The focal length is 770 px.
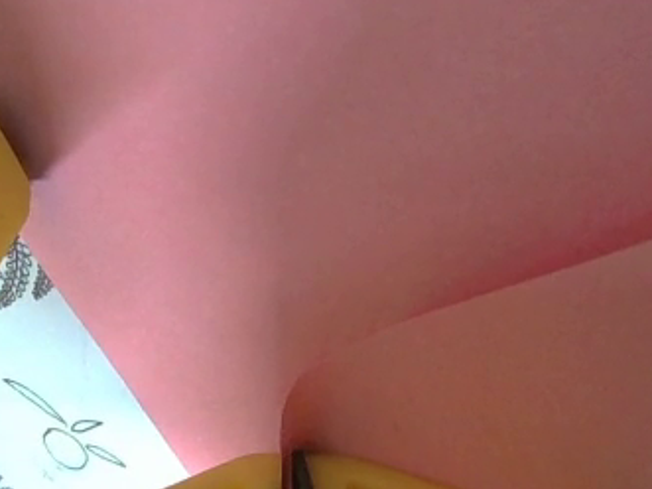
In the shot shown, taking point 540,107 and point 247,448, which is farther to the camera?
point 247,448

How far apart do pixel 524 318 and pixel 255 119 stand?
3.1 centimetres

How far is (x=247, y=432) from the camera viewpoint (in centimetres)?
9.6

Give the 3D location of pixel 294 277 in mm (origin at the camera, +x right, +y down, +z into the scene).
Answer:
(-3, 3, 81)

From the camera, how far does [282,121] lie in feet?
0.238

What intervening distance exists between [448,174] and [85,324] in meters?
0.055

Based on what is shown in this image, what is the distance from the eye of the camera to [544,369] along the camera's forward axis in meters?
0.072

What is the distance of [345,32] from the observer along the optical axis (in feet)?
0.215

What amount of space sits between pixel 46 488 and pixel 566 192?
0.321 ft

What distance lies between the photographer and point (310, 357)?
8.5 cm

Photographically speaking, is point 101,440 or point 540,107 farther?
point 101,440

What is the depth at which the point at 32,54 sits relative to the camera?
0.081 meters

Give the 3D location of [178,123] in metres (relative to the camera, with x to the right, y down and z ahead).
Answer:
(-0.015, -0.012, 0.077)

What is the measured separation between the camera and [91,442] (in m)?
0.112

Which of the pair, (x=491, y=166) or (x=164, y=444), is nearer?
(x=491, y=166)

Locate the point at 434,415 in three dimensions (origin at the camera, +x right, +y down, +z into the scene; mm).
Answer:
(11, 17, 80)

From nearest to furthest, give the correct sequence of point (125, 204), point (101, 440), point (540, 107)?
point (540, 107)
point (125, 204)
point (101, 440)

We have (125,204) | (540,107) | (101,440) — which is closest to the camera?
(540,107)

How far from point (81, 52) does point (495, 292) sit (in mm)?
48

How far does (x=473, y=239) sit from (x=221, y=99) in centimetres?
2.7

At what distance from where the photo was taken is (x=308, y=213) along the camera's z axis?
7.6 cm

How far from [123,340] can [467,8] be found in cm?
6.1

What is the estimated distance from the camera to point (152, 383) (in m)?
0.099
